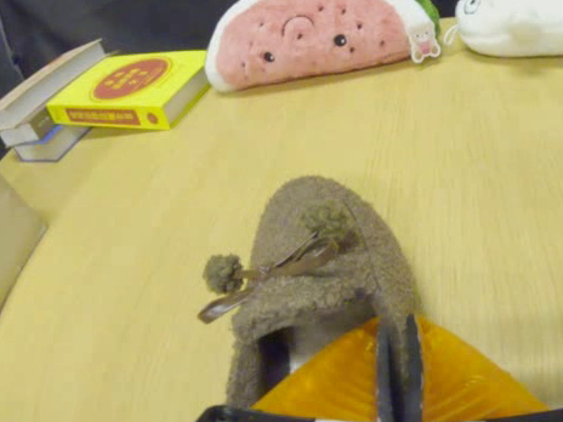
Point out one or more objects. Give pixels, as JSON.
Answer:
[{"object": "fuzzy shoe", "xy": [320, 273]}]

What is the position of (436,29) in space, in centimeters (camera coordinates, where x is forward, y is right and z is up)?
(39.2, 17.4, 24.8)

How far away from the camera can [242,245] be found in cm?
30.5

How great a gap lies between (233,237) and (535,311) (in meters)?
0.225

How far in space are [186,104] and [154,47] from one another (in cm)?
45.6

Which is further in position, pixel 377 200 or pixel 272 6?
pixel 272 6

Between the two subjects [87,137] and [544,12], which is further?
[87,137]

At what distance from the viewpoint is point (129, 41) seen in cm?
85.1

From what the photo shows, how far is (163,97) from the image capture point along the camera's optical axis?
1.630ft

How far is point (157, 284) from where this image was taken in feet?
1.015

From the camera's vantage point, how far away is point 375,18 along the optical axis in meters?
0.380

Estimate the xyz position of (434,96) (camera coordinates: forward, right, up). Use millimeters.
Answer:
(355, 151, 132)

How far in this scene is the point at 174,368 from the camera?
245mm

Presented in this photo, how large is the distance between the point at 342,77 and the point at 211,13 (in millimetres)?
473

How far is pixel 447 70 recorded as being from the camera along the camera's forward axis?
0.385 m

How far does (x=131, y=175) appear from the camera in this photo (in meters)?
0.459

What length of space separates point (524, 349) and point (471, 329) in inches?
1.30

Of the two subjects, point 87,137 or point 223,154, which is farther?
point 87,137
